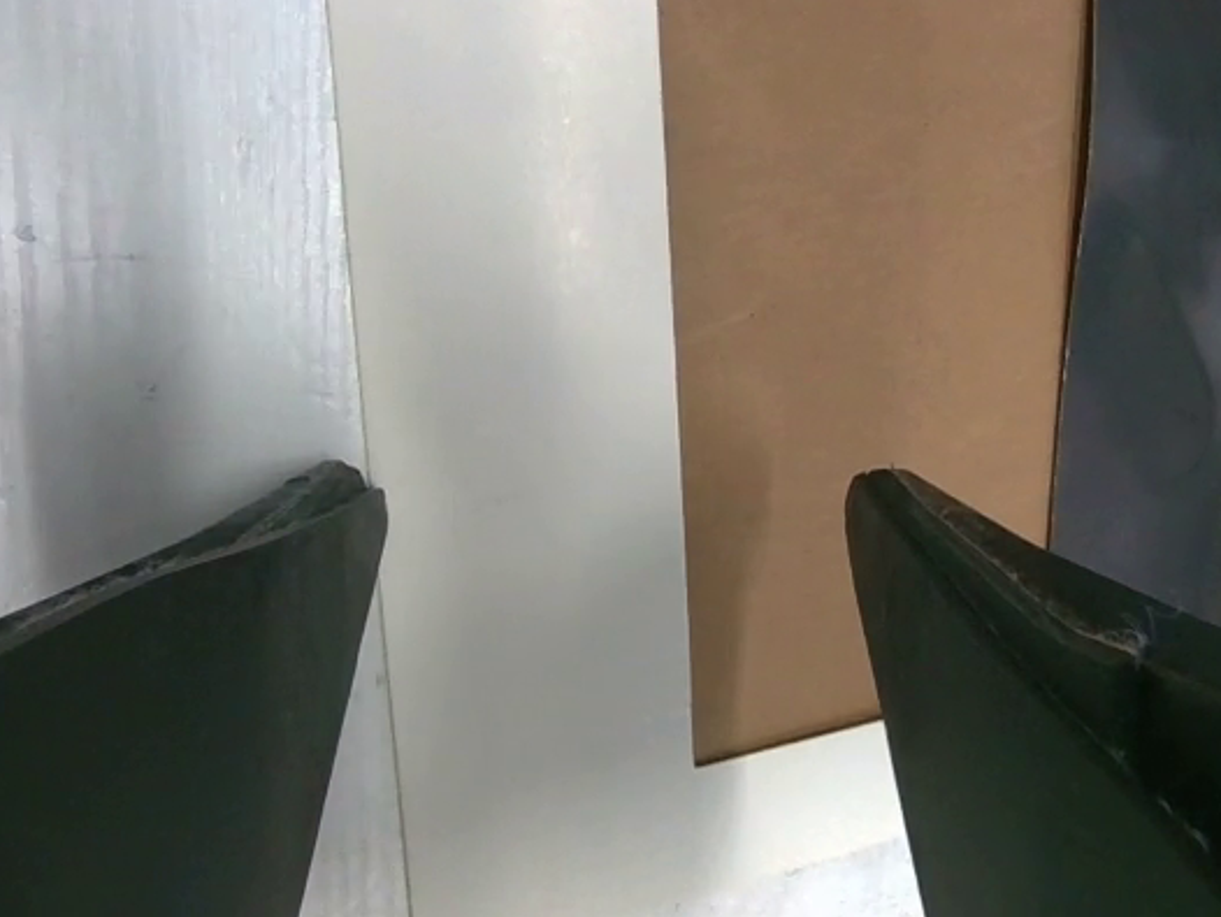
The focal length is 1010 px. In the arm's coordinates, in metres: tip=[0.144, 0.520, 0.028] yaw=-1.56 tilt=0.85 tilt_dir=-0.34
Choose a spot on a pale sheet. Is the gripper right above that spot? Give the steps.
Pale sheet: at (486, 388)
Going straight down, the gripper lands at: (571, 466)
Gap right in the image ≈ -0.014 m
Gap up in the image ≈ 0.014 m
Image right, in the arm's axes = (cos(yaw), sin(yaw)) = (cos(-1.56), sin(-1.56)) = (0.011, -1.000)
Image up, in the arm's axes = (-sin(yaw), cos(yaw)) = (1.000, 0.011)
Move = gap right × image right + gap up × image up = -0.014 × (0.011, -1.000) + 0.014 × (1.000, 0.011) = (0.014, 0.014) m
New position = tip + move = (0.144, 0.520) + (0.014, 0.014) = (0.158, 0.534) m
Length of the move = √(0.014² + 0.014²) = 0.01980 m
Lined up (within 0.02 m)? 0.01980 < 0.02, so yes
